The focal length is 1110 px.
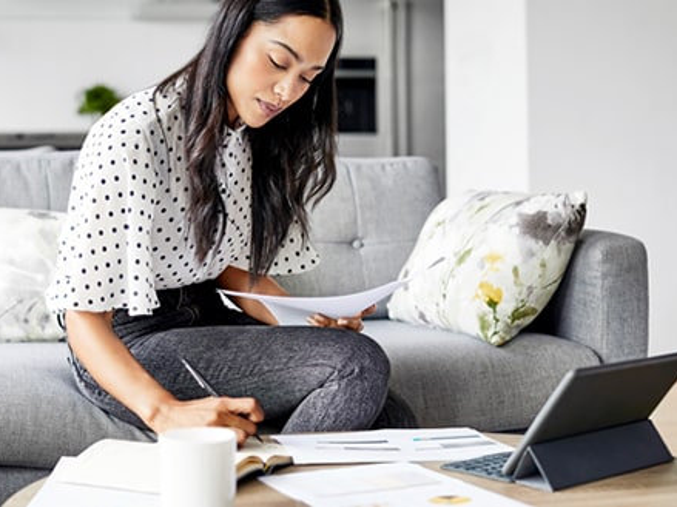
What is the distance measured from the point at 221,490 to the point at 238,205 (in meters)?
0.95

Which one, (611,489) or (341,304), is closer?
(611,489)

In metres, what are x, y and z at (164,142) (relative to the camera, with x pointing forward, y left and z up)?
(1.73, 0.27, 0.17)

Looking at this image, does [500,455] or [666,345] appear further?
[666,345]

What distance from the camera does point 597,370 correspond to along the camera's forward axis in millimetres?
1156

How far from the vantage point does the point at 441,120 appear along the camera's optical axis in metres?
6.74

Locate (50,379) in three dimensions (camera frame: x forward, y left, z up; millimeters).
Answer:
(1999, 524, -230)

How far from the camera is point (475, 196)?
8.81ft

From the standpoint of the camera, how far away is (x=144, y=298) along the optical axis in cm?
160

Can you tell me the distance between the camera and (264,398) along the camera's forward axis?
5.82ft

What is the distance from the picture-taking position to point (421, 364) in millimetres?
2227

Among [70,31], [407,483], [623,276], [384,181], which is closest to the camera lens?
[407,483]

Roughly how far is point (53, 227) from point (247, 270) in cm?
69

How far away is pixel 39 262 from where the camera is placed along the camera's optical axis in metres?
2.46

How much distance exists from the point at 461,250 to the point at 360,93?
167 inches

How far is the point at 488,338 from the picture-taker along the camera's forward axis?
2.35 metres

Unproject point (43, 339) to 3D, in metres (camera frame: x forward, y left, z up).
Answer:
(2.42, 0.65, -0.19)

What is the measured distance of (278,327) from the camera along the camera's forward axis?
1830 millimetres

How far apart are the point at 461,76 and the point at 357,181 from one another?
7.56 feet

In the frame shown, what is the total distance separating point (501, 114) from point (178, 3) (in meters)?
2.46

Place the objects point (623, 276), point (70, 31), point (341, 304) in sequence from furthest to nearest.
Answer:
point (70, 31)
point (623, 276)
point (341, 304)

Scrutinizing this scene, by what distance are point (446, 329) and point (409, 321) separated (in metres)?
0.16

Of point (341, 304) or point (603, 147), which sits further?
point (603, 147)
